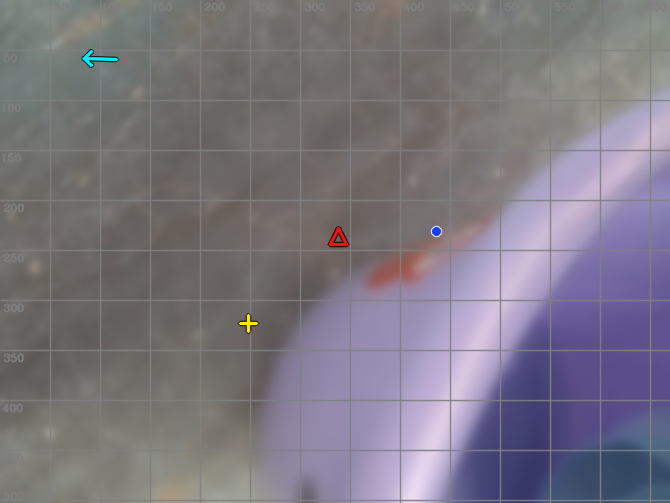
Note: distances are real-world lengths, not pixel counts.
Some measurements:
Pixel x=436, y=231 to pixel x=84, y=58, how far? 7.7 inches.
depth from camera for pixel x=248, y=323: 10.2 inches.
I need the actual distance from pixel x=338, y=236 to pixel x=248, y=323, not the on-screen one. 2.4 inches.
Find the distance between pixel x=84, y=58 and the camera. 10.2 inches.
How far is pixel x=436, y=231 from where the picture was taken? 11.4 inches.
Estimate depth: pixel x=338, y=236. 10.9 inches.
